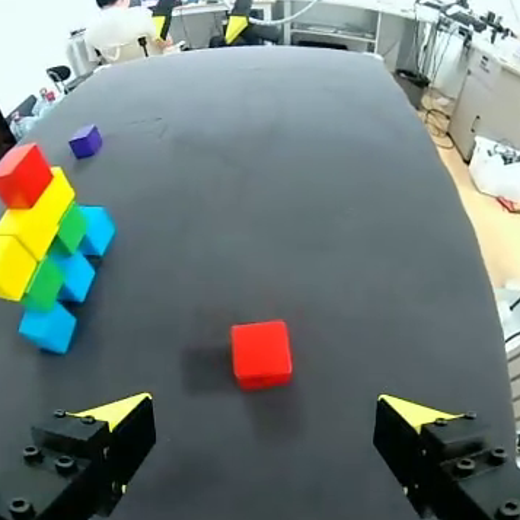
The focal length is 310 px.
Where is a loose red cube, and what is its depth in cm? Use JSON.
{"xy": [262, 351], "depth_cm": 16.4}
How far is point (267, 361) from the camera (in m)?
0.161
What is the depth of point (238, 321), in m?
0.206
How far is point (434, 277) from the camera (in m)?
0.218
